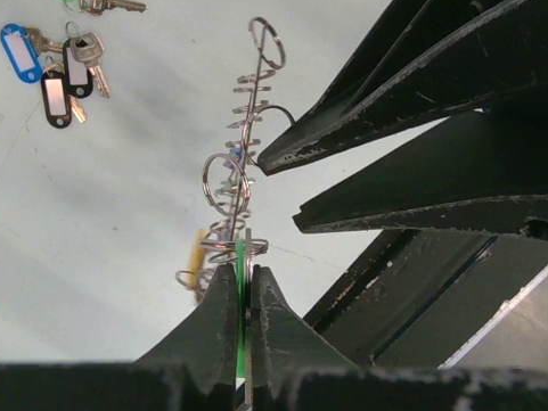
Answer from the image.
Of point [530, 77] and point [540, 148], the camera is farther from point [540, 148].
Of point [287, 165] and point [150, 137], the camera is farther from point [150, 137].
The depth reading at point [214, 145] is 0.43 m.
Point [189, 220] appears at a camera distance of 0.45 m.
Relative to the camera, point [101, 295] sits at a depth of 0.46 m.
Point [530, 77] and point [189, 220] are 0.37 m apart.
